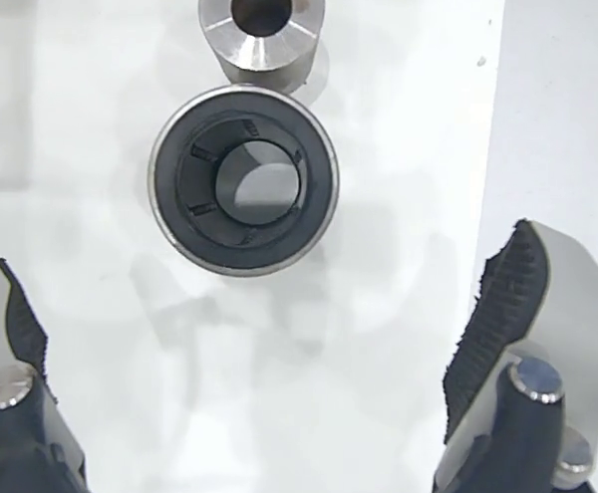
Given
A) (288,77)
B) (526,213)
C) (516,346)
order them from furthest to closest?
1. (526,213)
2. (288,77)
3. (516,346)

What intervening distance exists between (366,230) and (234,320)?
66 millimetres

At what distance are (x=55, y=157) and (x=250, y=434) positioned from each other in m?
0.143

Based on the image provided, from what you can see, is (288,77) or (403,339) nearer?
(288,77)

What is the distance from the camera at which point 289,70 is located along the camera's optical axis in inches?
5.79

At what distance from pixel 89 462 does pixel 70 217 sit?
108 mm

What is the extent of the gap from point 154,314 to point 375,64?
0.137m

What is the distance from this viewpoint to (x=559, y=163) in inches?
30.89

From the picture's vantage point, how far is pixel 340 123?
0.190 meters

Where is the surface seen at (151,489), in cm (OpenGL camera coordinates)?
(-6.6, -10.8, -20.7)

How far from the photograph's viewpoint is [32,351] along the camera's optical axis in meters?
0.092

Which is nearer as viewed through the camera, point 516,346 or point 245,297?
point 516,346

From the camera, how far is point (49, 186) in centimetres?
19.2

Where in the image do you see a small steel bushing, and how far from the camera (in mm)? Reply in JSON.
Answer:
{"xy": [260, 17], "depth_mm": 141}

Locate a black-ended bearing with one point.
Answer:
(244, 185)

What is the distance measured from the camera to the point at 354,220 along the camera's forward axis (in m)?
0.194

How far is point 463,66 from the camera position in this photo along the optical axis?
18.6 cm

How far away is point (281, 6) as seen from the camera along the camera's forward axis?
0.140 metres

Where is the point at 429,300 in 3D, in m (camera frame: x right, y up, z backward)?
(0.052, -0.022, -0.198)
